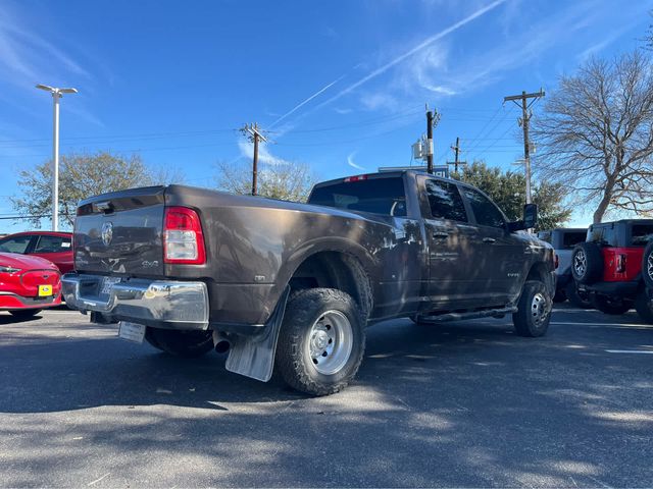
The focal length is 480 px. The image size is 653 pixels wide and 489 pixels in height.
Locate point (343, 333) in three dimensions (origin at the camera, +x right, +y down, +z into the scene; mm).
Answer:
(142, 754, 4035)

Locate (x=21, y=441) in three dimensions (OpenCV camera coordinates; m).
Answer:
(-1.91, 1.24, 2.99)

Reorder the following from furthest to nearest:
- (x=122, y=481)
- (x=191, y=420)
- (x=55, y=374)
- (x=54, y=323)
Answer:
1. (x=54, y=323)
2. (x=55, y=374)
3. (x=191, y=420)
4. (x=122, y=481)

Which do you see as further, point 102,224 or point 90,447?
point 102,224

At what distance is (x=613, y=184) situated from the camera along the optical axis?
2370 cm

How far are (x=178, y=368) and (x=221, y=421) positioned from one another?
1562mm

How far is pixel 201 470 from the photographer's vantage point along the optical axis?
8.61 ft

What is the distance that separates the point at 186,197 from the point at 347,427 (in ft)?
6.26

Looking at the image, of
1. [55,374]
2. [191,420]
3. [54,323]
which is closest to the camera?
[191,420]

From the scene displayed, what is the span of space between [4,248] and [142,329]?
291 inches

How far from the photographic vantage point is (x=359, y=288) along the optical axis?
4.22 m

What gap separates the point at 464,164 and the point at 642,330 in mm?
35577

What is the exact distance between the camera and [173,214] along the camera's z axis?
321cm

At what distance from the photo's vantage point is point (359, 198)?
5.34m

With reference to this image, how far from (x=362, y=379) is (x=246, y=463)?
6.25 feet

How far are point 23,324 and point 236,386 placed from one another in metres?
5.19

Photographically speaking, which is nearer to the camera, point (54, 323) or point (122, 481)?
point (122, 481)

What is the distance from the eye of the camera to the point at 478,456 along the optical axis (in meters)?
2.82

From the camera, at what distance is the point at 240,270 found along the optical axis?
10.9 ft

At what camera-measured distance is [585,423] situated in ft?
11.1

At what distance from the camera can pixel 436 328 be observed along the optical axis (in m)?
7.54

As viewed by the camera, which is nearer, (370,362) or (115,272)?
(115,272)

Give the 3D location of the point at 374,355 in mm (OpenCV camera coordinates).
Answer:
(560, 1280, 5523)
